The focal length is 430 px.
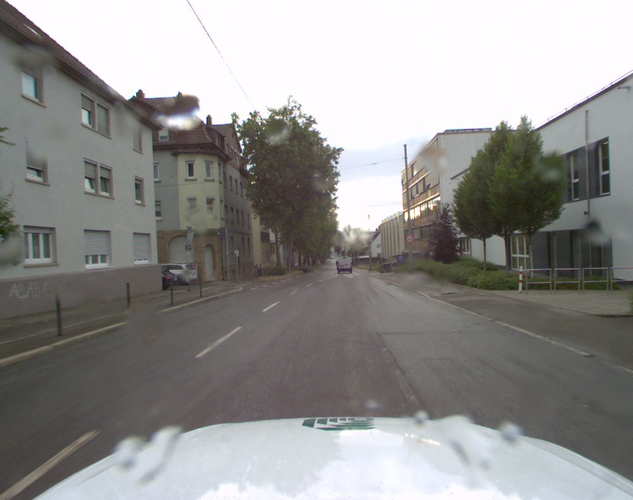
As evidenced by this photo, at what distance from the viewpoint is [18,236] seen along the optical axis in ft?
41.0

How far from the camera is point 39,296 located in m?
15.3

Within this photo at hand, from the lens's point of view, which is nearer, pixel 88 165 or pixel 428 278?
pixel 88 165

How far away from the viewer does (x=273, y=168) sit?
1417 inches

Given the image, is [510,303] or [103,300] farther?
[103,300]

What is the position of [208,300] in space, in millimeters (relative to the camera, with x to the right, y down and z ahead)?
(-4254, 2006, 17530)

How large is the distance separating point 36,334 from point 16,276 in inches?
226

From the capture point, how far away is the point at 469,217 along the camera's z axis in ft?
73.4

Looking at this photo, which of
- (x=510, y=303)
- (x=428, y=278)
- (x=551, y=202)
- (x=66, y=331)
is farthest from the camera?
(x=428, y=278)

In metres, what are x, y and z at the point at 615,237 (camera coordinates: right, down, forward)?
(13.75, -0.56, 19.39)

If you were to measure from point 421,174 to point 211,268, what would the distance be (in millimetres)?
35691

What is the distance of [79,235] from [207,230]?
19480 millimetres

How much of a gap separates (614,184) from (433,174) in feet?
116

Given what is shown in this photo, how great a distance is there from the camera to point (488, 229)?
22127 millimetres

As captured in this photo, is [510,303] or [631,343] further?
[510,303]

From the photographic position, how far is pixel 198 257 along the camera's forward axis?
3773 cm

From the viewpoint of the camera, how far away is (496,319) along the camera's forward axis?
32.7 feet

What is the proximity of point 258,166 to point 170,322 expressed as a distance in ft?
85.5

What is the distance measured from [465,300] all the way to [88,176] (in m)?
16.2

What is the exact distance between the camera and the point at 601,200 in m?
20.3

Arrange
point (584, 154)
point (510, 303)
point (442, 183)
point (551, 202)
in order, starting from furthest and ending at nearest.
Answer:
point (442, 183) > point (584, 154) > point (551, 202) > point (510, 303)

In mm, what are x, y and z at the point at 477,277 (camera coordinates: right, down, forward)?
(7137, 1171, 18875)

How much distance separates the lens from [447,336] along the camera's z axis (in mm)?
8006
